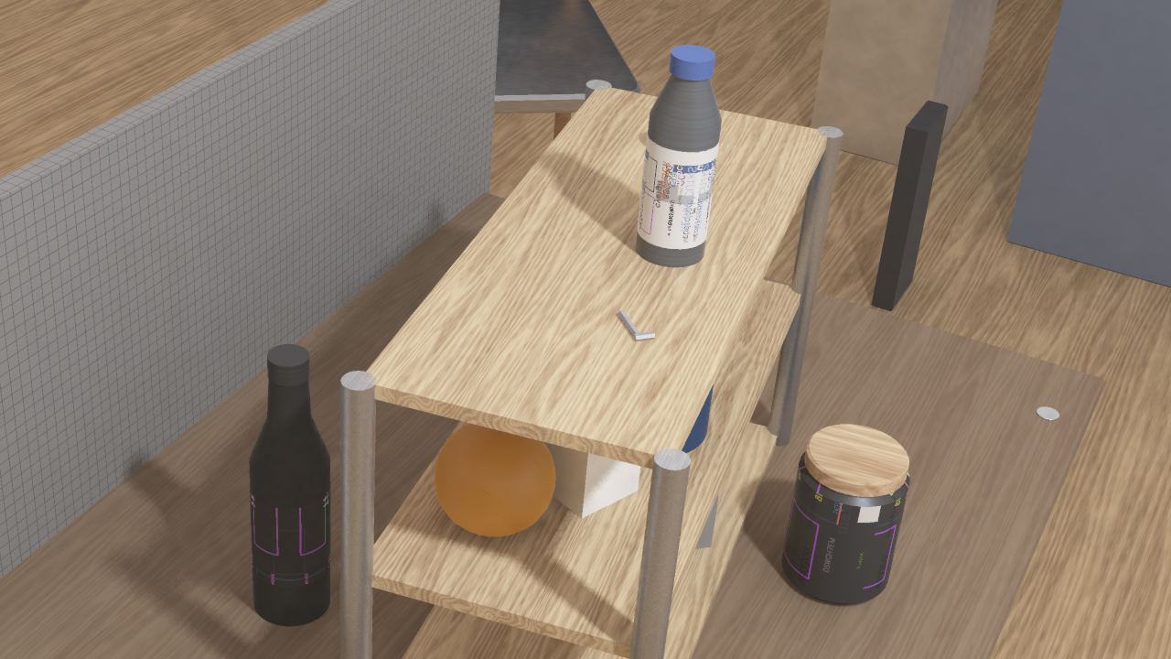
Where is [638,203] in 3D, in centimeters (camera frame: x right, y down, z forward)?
(4.0, -9.5, 129.5)

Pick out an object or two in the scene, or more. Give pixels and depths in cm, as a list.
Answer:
- bottle [290, 499]: 126.6 cm
- jar [845, 513]: 134.9 cm

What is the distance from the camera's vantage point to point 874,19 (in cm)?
338.8

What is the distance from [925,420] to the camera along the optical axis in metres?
1.643

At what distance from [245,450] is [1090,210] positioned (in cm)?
207.8

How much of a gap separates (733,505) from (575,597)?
14.75 inches

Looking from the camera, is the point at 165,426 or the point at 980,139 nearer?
the point at 165,426

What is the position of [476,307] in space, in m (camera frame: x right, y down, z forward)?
(-0.073, -0.015, 1.150)

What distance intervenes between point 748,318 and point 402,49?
0.476m

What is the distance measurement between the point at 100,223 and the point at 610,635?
20.94 inches

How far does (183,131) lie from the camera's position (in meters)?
1.398

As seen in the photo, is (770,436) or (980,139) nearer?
(770,436)

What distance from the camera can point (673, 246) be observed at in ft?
3.959

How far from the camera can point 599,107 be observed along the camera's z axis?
4.713 ft

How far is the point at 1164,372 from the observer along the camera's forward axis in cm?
290.9

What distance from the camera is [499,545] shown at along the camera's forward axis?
117.8 centimetres

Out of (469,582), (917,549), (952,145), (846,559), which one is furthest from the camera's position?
(952,145)

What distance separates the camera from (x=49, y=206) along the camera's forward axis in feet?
4.173
